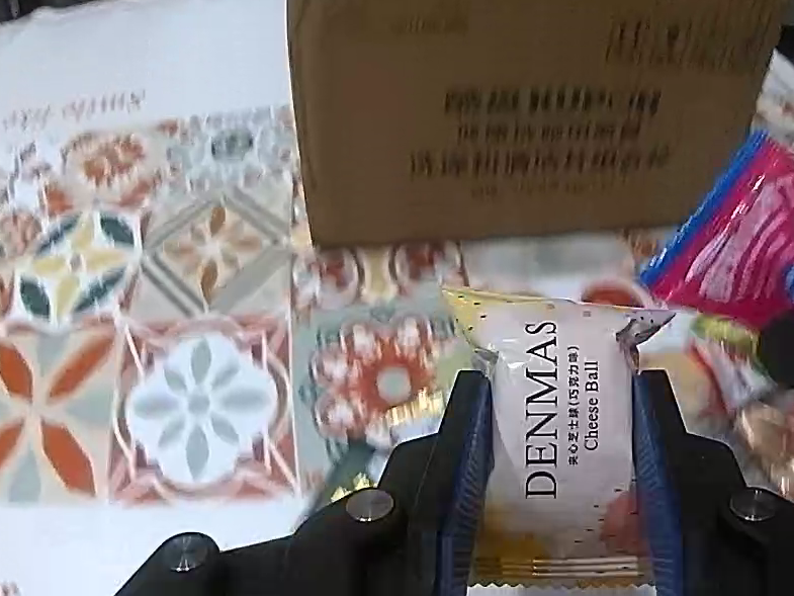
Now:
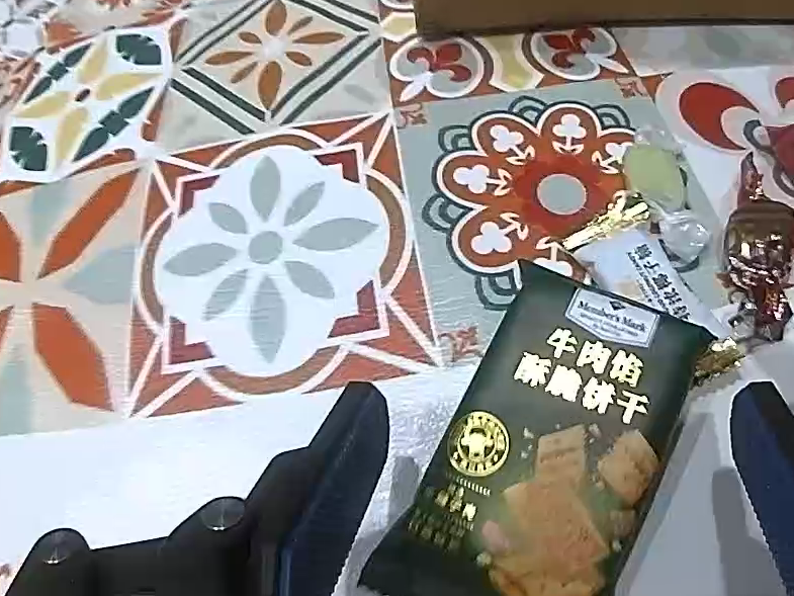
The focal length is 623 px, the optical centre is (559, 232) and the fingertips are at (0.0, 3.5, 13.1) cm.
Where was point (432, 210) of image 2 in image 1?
[306, 389]
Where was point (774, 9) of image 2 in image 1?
[600, 221]
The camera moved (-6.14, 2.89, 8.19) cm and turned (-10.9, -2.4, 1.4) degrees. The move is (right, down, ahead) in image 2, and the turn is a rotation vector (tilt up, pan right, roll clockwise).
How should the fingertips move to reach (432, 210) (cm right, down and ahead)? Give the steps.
In image 1: (306, 389)
Lens distortion: too large to triangulate
Estimated depth ≈ 18.2 cm
Right of the camera = (x − centre x) × depth / focal length = (432 − 559) × 18.2 / 623 = -3.7 cm
Down from the camera = (y − centre y) × depth / focal length = (210 − 232) × 18.2 / 623 = -0.6 cm
Offset = (right, down, depth) − fingertips = (-3.7, -0.6, 18.2) − (0.0, 3.5, 13.1) = (-3.7, -4.1, 5.1) cm
If I closed now, would that point be between the fingertips? no
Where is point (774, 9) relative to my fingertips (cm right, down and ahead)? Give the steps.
In image 1: (600, 221)
Lens distortion: too large to triangulate
Estimated depth ≈ 25.5 cm
Right of the camera ≈ 9.6 cm
Down from the camera ≈ -10.0 cm
Offset = (right, down, depth) − fingertips = (9.6, -10.0, 25.5) − (0.0, 3.5, 13.1) = (9.6, -13.5, 12.4) cm
If I closed now, would that point be between the fingertips? no
